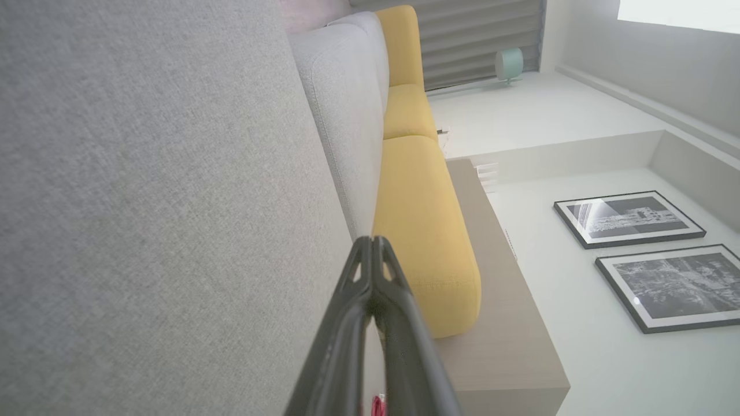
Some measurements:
<question>Please report how much more distance separates the camera from point x=361, y=152 than from point x=86, y=207.</question>
<answer>Around 65.2 centimetres.</answer>
<question>Which is the far one, point x=518, y=399 or point x=572, y=387?</question>
<answer>Point x=572, y=387.</answer>
<question>As seen in the photo, which lies farther from the camera: point x=572, y=307 or point x=507, y=77?</question>
<answer>Point x=507, y=77.</answer>
<question>Please determine how far apart point x=507, y=77 and point x=572, y=387 are.</question>
<answer>Around 299.4 centimetres.</answer>
<question>Say the depth of point x=577, y=319.</question>
<answer>Around 121.9 centimetres.</answer>
